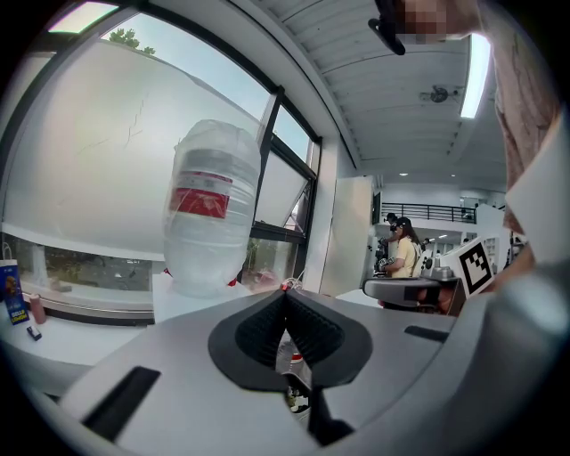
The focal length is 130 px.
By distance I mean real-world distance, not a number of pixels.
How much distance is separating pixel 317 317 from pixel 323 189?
5.641 ft

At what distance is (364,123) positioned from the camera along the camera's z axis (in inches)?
62.04

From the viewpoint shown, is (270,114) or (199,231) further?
(270,114)

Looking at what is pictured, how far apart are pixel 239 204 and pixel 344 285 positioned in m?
1.393

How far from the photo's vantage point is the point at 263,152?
993 millimetres

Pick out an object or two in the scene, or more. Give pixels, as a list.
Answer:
- inverted water bottle (209, 208)

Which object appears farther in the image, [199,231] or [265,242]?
[265,242]

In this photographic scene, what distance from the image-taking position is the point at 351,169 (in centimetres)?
222.0

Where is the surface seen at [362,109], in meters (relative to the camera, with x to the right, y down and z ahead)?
(1.077, -1.614, 1.359)

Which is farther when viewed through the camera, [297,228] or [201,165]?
[297,228]

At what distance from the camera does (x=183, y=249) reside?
0.261m

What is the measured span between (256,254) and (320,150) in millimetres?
1656

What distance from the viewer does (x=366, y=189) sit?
1302mm

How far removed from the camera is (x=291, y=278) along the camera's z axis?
1299 millimetres

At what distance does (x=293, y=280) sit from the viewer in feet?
4.171

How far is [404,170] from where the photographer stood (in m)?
2.023

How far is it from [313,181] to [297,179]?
27.5 cm

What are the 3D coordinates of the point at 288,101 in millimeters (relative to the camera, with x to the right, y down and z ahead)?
(42, -1449, 1222)
